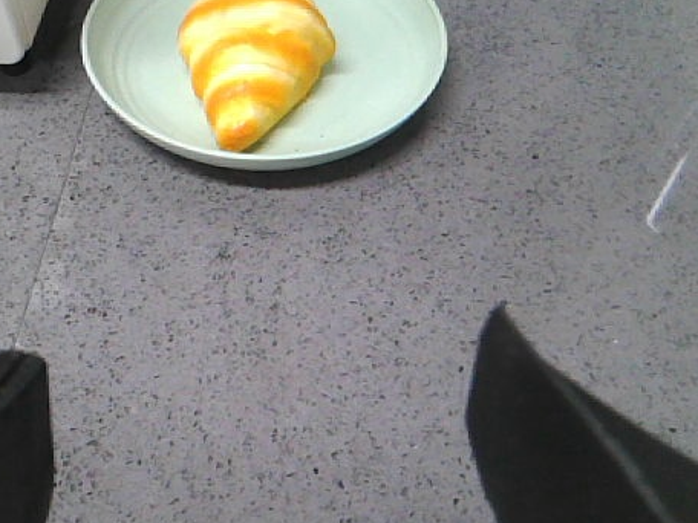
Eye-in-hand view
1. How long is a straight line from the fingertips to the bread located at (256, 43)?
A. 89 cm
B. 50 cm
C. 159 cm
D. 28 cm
D. 28 cm
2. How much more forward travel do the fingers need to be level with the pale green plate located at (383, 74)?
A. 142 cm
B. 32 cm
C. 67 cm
B. 32 cm
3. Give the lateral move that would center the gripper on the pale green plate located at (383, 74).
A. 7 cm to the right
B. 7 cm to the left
A. 7 cm to the right
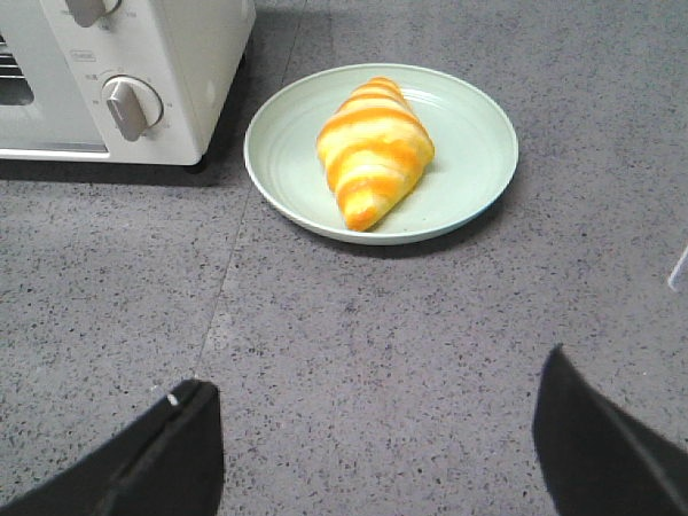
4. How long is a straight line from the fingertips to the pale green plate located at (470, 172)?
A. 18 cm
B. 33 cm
B. 33 cm
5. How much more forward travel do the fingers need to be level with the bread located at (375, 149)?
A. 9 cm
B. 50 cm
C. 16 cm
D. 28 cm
D. 28 cm
